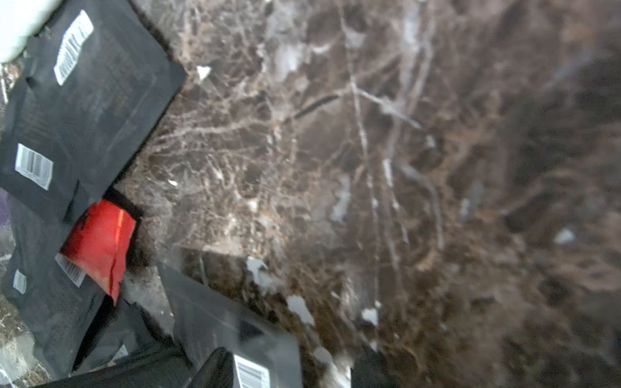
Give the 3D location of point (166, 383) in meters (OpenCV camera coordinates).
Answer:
(-0.071, 0.087, 0.121)

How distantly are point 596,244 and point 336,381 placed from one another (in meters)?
0.088

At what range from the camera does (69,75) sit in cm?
13.0

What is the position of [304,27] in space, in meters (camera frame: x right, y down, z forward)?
(-0.002, -0.052, 0.091)

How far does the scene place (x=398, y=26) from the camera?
0.080m

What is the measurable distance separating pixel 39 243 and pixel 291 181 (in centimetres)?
16.5

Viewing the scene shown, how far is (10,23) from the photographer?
5.42 inches

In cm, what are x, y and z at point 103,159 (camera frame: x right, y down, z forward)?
(-10.2, -1.6, 12.3)

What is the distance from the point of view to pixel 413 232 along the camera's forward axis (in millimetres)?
84

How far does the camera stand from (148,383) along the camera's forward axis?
0.115 m

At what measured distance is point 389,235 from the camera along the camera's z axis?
8.8 cm

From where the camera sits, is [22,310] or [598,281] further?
[22,310]

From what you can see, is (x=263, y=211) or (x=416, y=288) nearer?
(x=416, y=288)

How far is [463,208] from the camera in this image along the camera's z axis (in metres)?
0.078

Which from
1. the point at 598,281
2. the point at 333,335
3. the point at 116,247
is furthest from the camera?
the point at 116,247

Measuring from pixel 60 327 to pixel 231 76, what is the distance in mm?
200

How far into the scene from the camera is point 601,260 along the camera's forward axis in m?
0.068

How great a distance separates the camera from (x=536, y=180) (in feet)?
0.235

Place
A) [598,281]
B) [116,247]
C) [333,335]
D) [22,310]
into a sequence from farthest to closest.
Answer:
1. [22,310]
2. [116,247]
3. [333,335]
4. [598,281]

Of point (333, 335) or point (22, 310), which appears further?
point (22, 310)

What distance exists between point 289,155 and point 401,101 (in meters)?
0.040

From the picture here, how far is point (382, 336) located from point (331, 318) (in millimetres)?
18

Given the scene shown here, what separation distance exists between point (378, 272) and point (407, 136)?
42 millimetres
